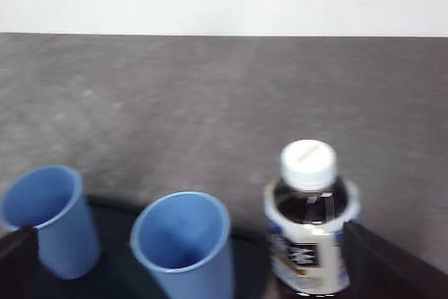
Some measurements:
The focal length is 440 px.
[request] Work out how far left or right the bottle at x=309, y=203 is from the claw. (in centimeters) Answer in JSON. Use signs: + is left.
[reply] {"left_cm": -7.5}
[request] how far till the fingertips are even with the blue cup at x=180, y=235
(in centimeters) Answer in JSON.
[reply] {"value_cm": 25.4}
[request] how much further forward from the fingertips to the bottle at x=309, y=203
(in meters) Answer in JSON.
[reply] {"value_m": 0.139}
